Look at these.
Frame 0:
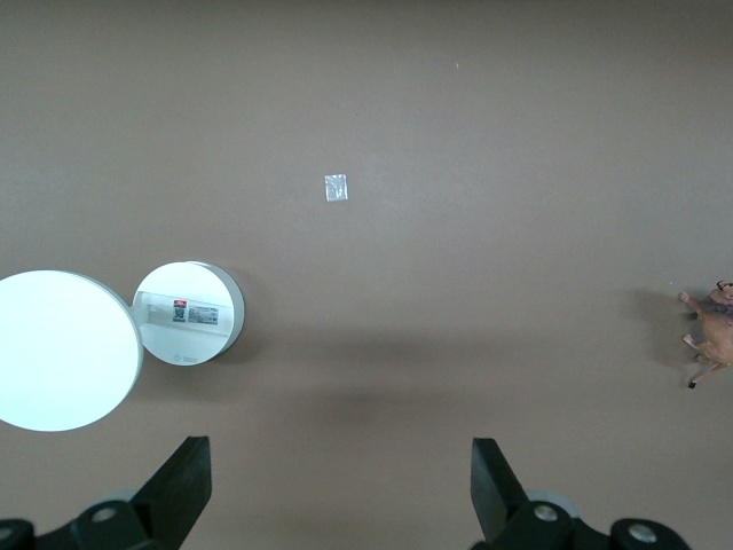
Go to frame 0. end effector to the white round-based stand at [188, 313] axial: 13.1 in
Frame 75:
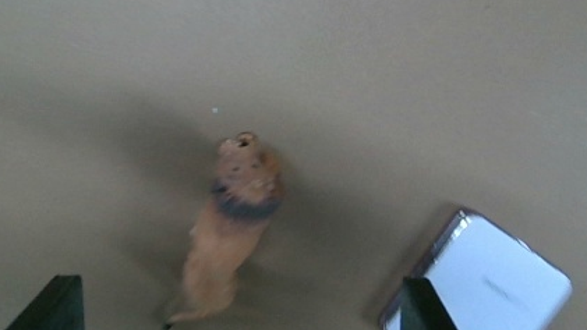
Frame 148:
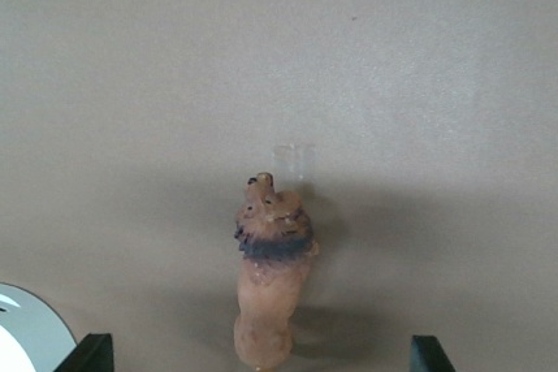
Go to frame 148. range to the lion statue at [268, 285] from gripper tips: 2.2 in
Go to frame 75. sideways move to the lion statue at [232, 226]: 0.4 in left
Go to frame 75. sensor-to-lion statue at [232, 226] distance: 10.0 in
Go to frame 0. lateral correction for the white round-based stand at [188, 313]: Left
